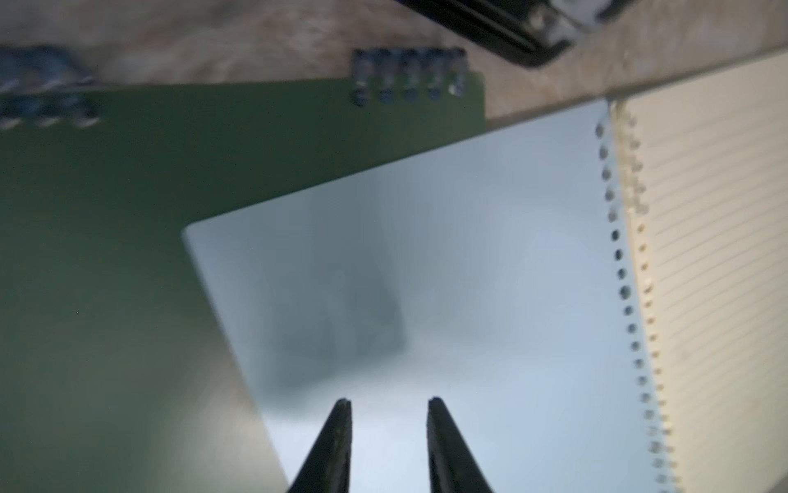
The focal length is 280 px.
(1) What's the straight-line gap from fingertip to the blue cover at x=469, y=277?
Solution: 5.7cm.
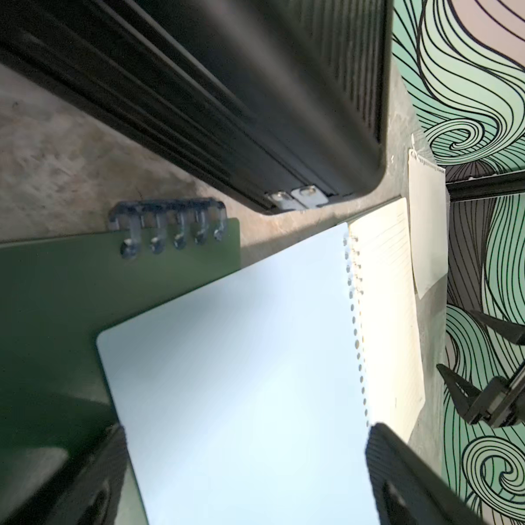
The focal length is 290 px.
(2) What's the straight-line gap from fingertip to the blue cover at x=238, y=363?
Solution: 4.0cm.
